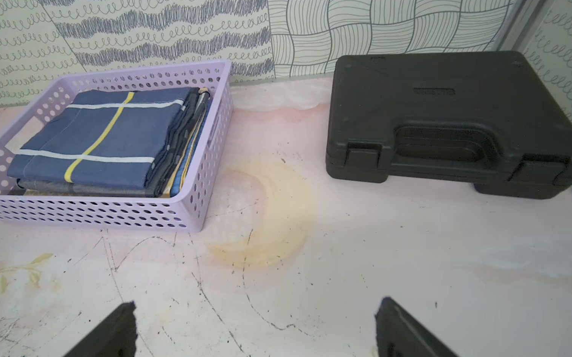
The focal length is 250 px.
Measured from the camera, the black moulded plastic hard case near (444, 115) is 317 mm away.
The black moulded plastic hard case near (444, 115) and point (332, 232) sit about 179 mm from each other.
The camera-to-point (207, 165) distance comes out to 316 mm.
